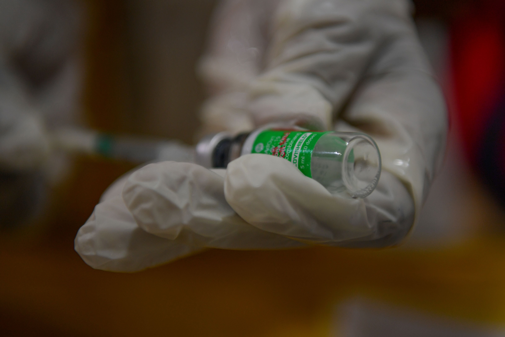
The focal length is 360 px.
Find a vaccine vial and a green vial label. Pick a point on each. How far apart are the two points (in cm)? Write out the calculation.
Vaccine vial: pixel (306, 155), depth ≈ 10.0 cm
Green vial label: pixel (289, 146), depth ≈ 10.4 cm
Gap in the image plane ≈ 0.5 cm
Depth gap = 10.4 - 10.0 = 0.4 cm
Total distance = √(gap in the image plane² + depth gap²) = √(0.5² + 0.4²) = 0.6 cm
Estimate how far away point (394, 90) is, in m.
0.14
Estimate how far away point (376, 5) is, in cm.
14.8
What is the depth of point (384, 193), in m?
0.11
